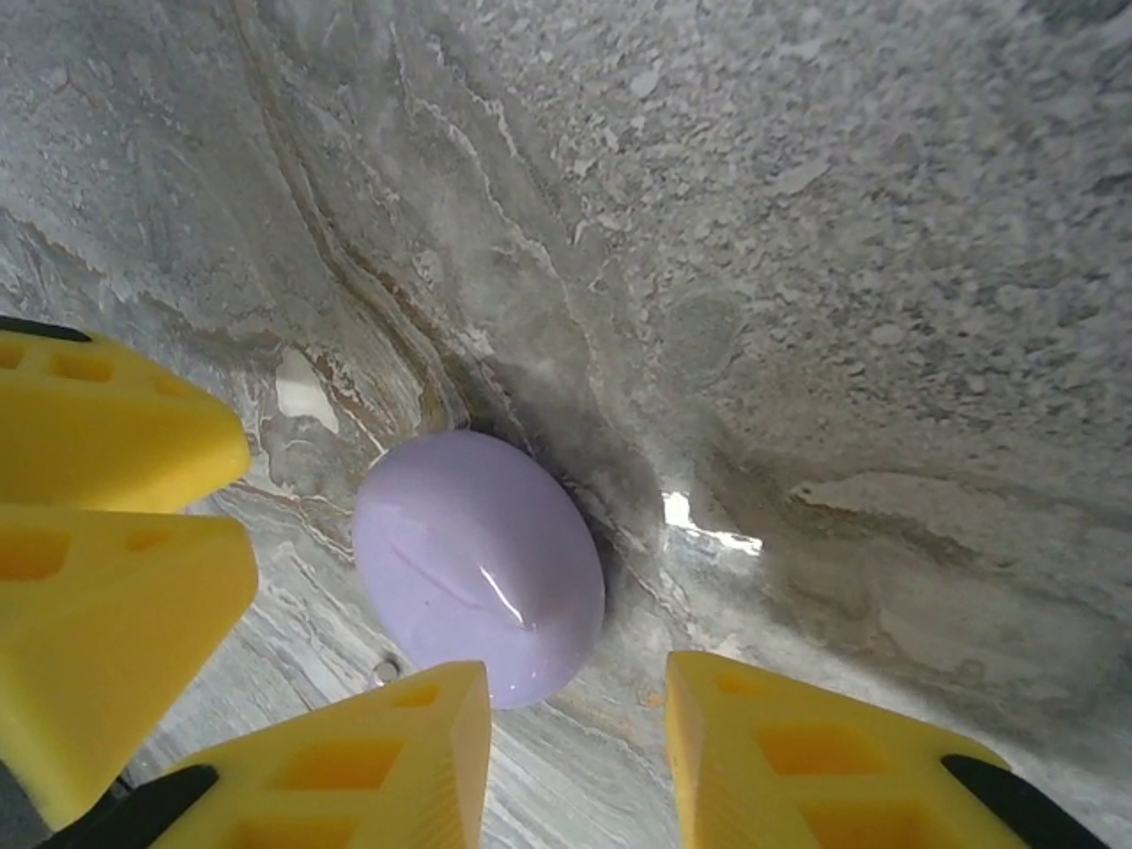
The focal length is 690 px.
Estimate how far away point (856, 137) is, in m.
0.07
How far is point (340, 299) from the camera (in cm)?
13.4
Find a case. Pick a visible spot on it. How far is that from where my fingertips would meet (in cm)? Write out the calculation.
Where the fingertips would meet: pixel (576, 686), depth: about 9.4 cm
Case: pixel (478, 563), depth: about 10.4 cm
Ahead = object depth - fingertip depth = 10.4 - 9.4 = 1.0 cm
Right of the fingertips: about -1.5 cm
Down from the fingertips: about -1.5 cm
Distance = sqrt(ahead^2 + right^2 + down^2) = sqrt(1.0^2 + (-1.5)^2 + (-1.5)^2) = 2.3 cm
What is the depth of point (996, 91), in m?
0.07
